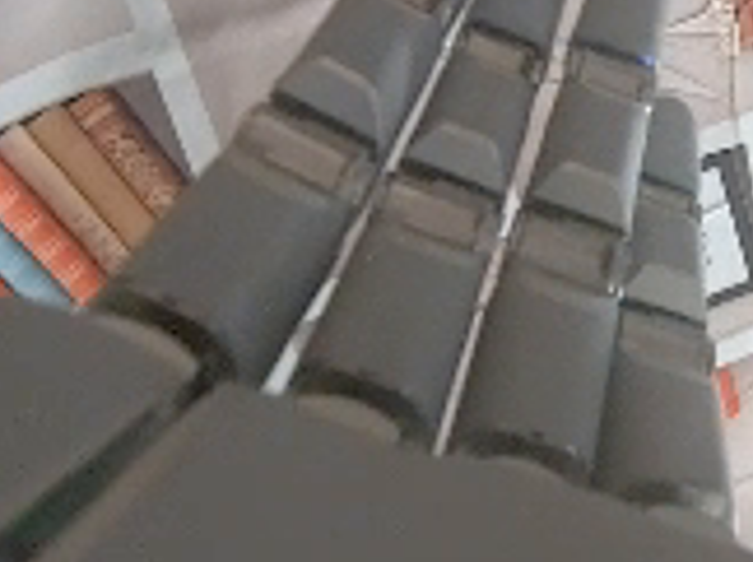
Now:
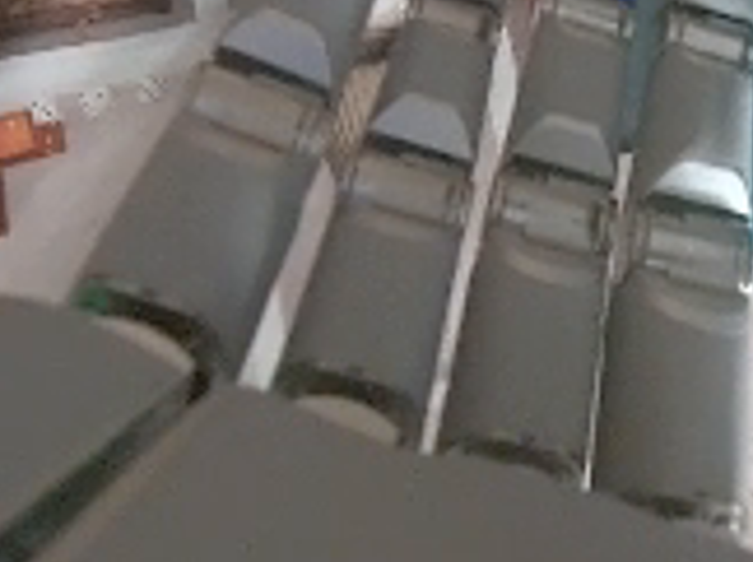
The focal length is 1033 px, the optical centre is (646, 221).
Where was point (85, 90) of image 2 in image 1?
out of view
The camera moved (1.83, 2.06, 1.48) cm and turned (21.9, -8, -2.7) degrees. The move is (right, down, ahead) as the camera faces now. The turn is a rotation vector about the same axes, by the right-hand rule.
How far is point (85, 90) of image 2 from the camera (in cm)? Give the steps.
Match in image 1: out of view, so can't triangulate
Estimated depth ≈ 54.2 cm
